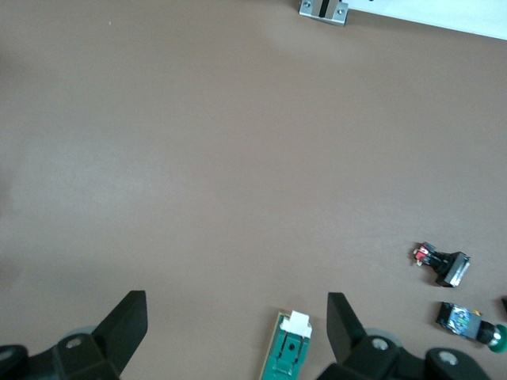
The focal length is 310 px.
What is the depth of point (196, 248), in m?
0.46
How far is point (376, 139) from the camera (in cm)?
48.8
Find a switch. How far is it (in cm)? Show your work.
Position in the image: (289, 353)
Edges: (271, 343), (306, 353)
Size in pixels = sqrt((306 - 271)^2 + (353 - 343)^2) = 36 px
Real size ≈ 4.7 cm
Depth = focal length * real size / size in pixels = 310 * 4.7 / 36 = 40.5 cm
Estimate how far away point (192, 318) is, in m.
0.44
